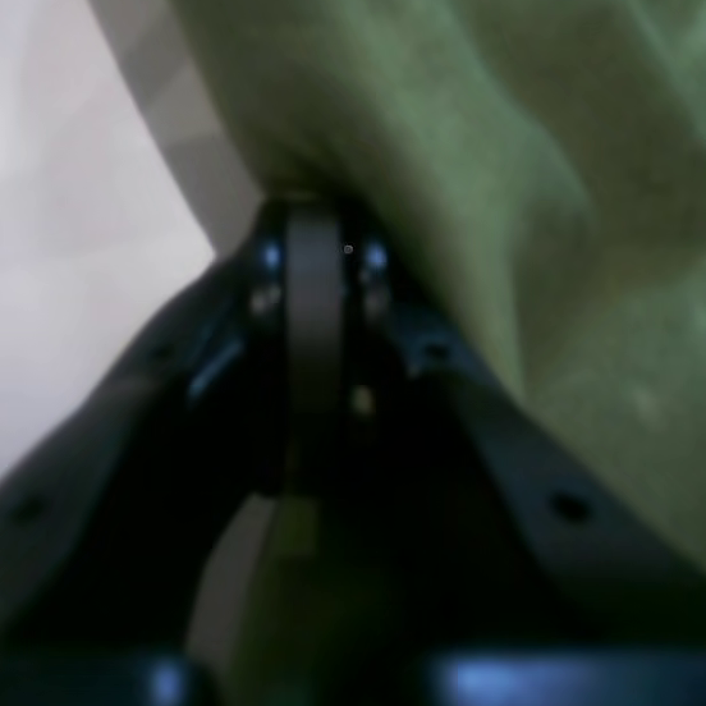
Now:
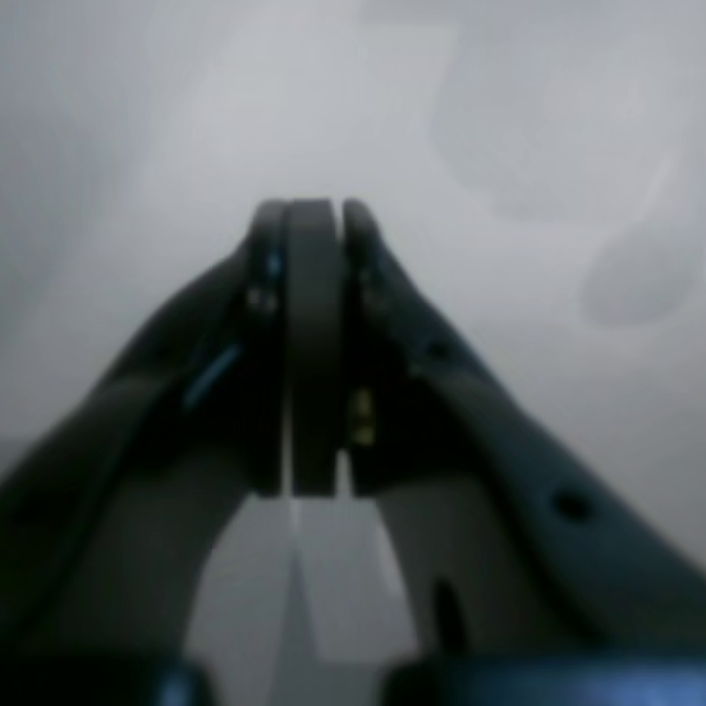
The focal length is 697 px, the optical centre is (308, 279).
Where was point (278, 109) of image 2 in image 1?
out of view
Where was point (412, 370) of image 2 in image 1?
on the gripper
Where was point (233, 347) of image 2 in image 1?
on the gripper
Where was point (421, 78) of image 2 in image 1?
out of view
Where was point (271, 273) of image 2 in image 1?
on the gripper
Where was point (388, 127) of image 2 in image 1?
out of view
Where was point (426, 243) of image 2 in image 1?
out of view
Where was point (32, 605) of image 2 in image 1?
on the gripper
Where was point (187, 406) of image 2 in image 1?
on the gripper
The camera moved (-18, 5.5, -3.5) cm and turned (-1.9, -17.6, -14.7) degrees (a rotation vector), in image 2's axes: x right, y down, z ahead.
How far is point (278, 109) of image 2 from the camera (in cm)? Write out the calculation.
Match in image 1: out of view, so can't triangulate
Depth ~ 15.8 cm
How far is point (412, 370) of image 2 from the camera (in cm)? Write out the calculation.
Match in image 1: it moves with the camera, so can't triangulate
Depth ~ 8.0 cm
